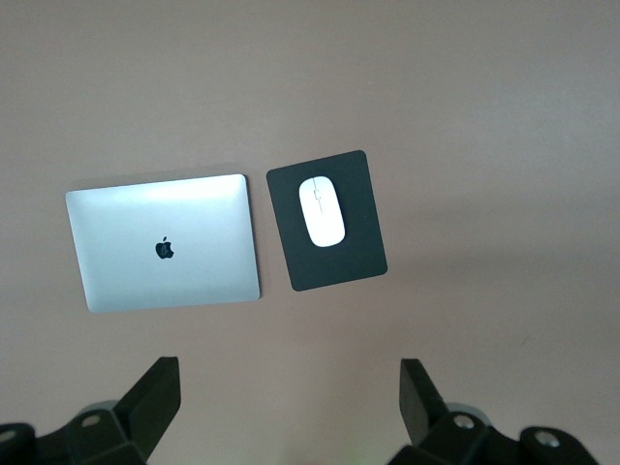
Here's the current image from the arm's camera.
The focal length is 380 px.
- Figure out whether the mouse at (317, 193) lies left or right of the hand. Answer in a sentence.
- To line up with the mouse at (317, 193), the gripper must shift right.
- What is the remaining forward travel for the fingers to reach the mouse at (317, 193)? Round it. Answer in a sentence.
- Moving straight along its axis, the tool tip reaches the level of the mouse at (317, 193) after 44 cm.
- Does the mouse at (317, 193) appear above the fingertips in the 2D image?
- Yes.
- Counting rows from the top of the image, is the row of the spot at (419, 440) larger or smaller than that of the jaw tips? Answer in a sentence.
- The row number is larger for the spot at (419, 440).
